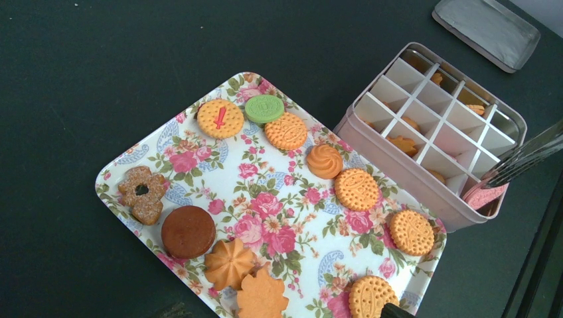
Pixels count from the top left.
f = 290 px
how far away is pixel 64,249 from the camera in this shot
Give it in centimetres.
Approximately 23.2 centimetres.
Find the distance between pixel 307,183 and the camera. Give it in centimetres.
Approximately 30.7 centimetres.
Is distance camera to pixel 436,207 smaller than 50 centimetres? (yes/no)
Yes.
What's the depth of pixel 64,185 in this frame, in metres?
Approximately 0.254 metres.
